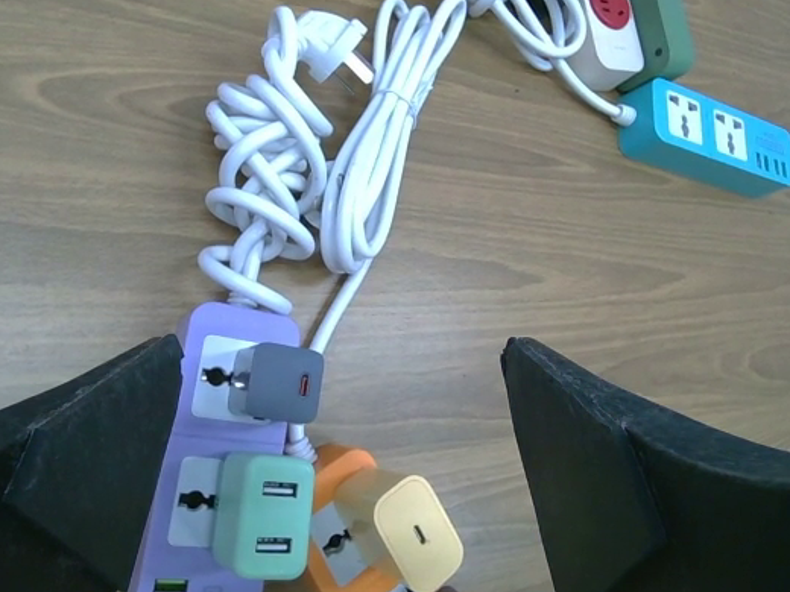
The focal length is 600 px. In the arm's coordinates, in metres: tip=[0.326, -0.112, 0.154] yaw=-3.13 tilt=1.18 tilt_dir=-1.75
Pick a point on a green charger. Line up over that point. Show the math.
Green charger: pixel (265, 495)
Spot straight below the gripper: (259, 377)
Error right in the picture ≈ 0.001 m
Error up in the picture ≈ -0.041 m
Picture right, in the arm's axes = (cos(yaw), sin(yaw)) = (cos(-3.13), sin(-3.13)) = (-1.000, -0.012)
Picture up, in the arm's axes = (-sin(yaw), cos(yaw)) = (0.012, -1.000)
Move = error right × picture right + error up × picture up = 0.001 × (-1.000, -0.012) + (-0.041) × (0.012, -1.000) = (-0.001, 0.041) m
Target = tip + move = (0.326, -0.112) + (-0.001, 0.041) = (0.325, -0.071) m
Distance to move = √((-0.001)² + 0.041²) = 0.041 m
Already lined up (within 0.02 m)? 0.041 ≥ 0.02, so no
